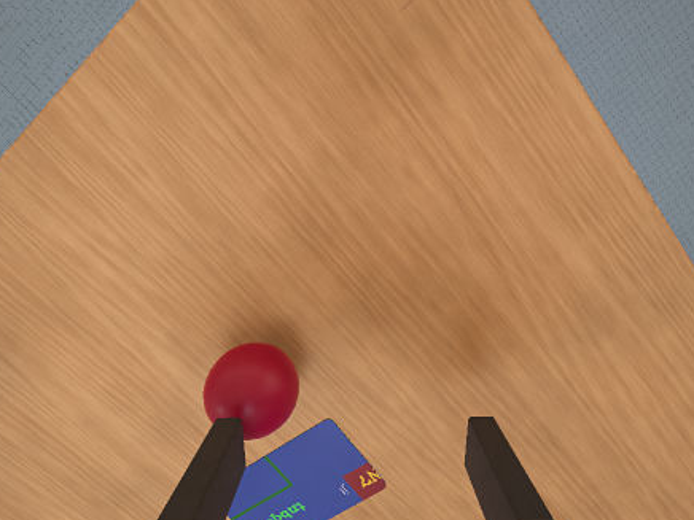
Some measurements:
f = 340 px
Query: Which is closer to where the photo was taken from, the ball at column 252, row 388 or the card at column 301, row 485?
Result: The ball
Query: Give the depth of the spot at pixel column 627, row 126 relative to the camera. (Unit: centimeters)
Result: About 86.5 cm
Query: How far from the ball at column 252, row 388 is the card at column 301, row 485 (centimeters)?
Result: About 9.2 cm
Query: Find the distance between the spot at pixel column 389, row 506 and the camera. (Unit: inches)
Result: About 7.4 in
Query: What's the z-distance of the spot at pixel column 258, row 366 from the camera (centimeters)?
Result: About 13.7 cm
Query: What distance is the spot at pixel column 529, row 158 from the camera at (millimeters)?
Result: About 141 mm
